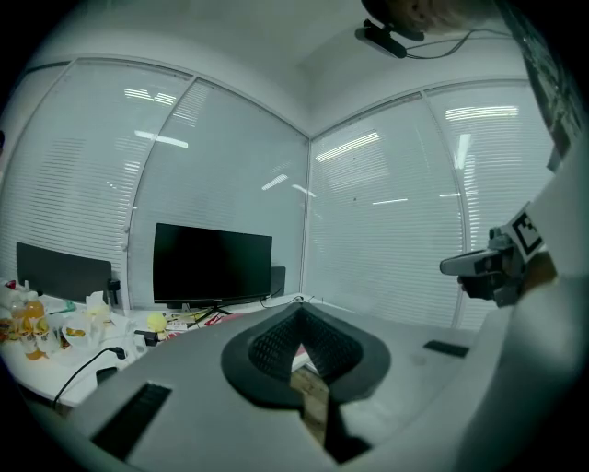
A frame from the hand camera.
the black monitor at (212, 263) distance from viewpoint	623 mm
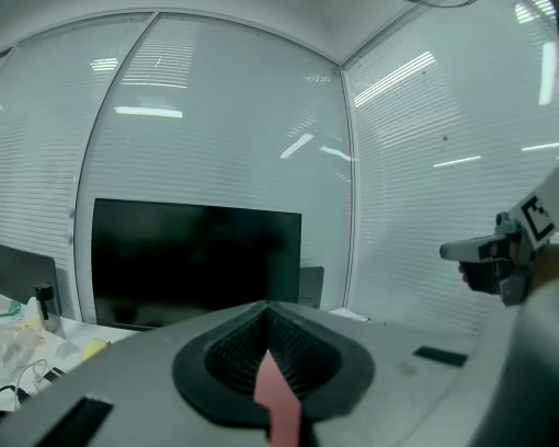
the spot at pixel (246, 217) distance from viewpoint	457 mm
